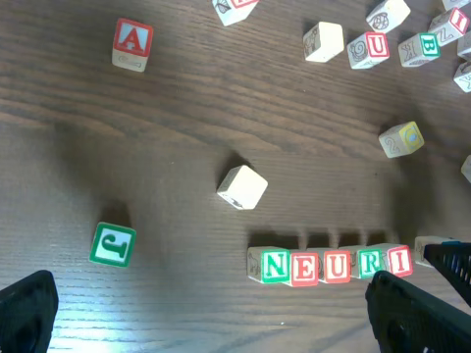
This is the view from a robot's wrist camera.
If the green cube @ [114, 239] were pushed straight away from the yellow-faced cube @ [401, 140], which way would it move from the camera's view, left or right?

Left.

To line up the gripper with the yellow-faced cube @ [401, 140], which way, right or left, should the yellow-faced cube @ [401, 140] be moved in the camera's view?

Left.

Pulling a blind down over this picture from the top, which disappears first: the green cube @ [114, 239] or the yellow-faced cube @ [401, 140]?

The yellow-faced cube.

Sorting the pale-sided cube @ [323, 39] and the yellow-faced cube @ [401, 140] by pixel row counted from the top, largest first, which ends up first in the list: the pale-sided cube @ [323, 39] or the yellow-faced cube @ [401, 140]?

The yellow-faced cube.

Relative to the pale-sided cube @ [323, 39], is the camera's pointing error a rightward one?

No.

